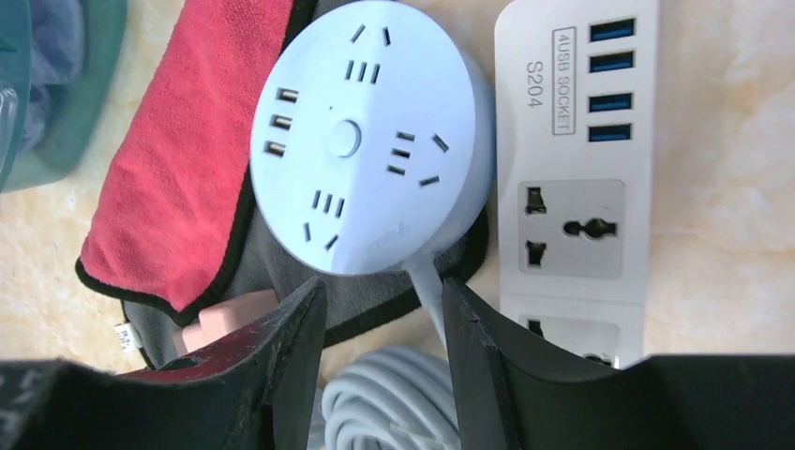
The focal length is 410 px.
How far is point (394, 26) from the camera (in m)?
0.149
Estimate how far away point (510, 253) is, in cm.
15.2
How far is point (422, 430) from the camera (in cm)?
15.9
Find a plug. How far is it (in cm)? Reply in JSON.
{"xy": [575, 46], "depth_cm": 13.0}
